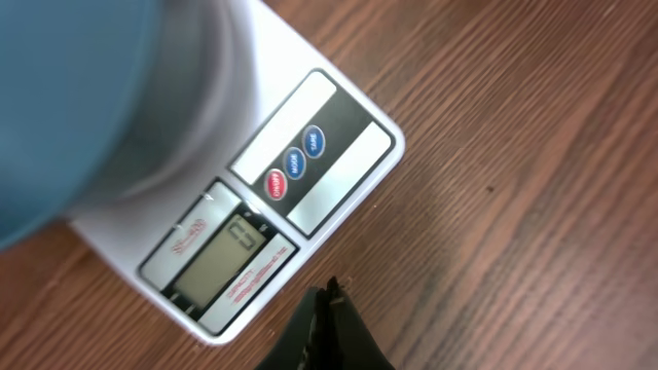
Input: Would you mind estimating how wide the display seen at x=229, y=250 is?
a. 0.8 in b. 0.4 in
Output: a
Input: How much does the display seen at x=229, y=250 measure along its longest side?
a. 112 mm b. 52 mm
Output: b
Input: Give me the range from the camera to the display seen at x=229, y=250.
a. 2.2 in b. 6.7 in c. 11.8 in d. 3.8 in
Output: b
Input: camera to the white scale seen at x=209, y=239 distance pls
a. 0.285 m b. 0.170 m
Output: b
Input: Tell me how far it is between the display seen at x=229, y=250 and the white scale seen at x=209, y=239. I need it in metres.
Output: 0.012 m
